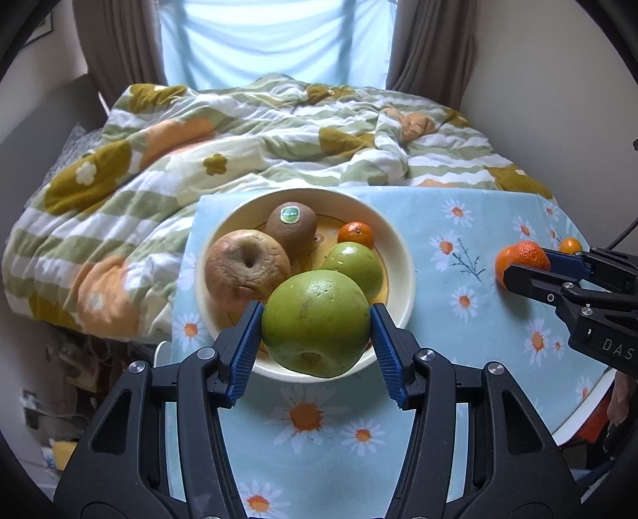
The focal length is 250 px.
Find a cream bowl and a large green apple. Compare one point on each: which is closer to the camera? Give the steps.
Cream bowl: pixel (403, 256), depth ≈ 22.4 cm
Large green apple: pixel (317, 323), depth ≈ 9.3 cm
Comparison: 9.3 < 22.4
Closer to the camera: large green apple
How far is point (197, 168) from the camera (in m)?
0.568
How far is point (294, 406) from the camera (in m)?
0.171
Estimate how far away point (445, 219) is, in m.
0.302
